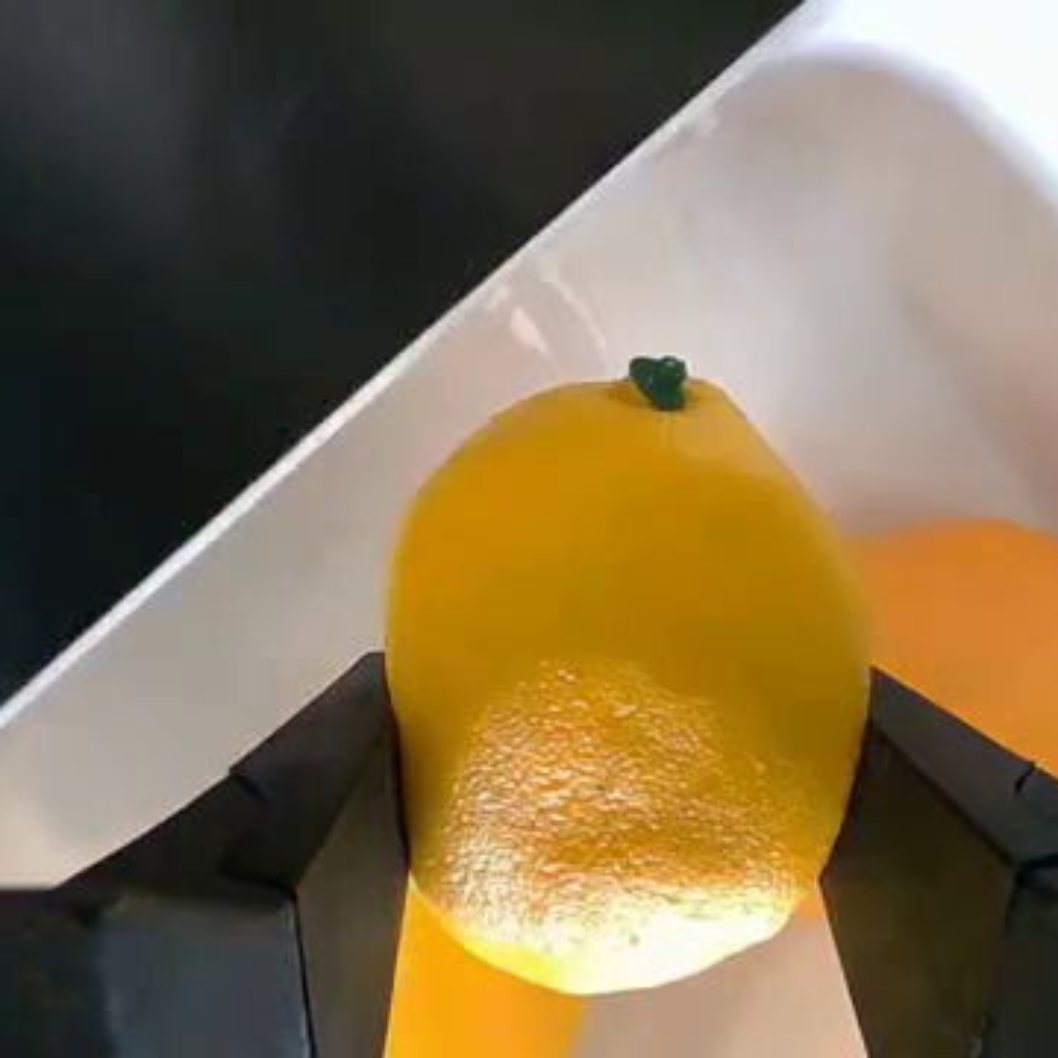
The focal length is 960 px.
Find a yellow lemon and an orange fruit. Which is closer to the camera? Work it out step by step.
Yellow lemon: pixel (627, 683), depth ≈ 7.9 cm
Orange fruit: pixel (1012, 645), depth ≈ 14.1 cm
Comparison: 7.9 < 14.1
Closer to the camera: yellow lemon
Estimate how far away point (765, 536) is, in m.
0.082
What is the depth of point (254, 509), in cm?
15.8
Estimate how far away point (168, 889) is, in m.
0.057
